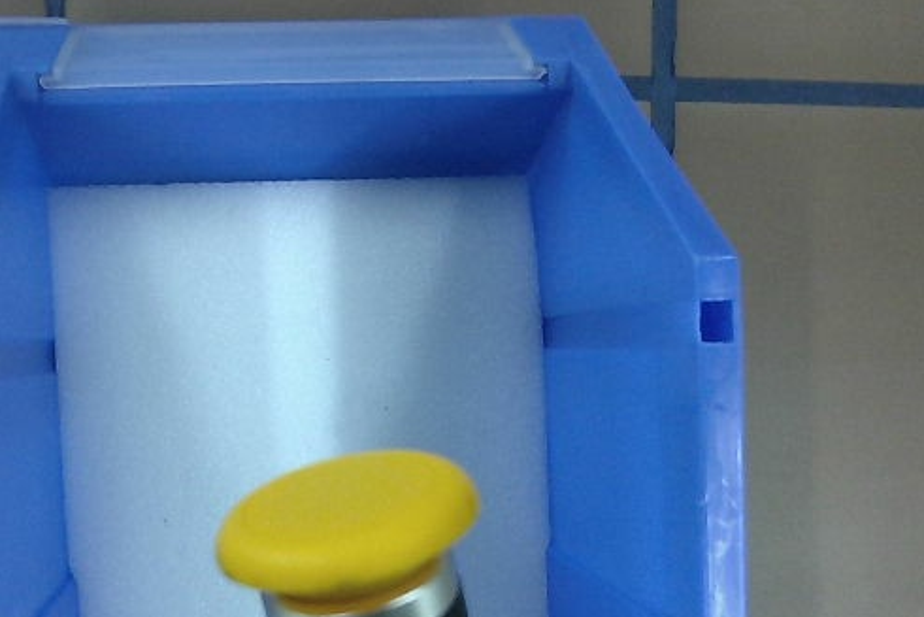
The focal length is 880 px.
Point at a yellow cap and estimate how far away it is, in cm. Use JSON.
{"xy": [353, 525], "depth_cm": 14.0}
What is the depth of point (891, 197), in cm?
35.9
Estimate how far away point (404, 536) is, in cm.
13.7
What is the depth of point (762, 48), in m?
0.353
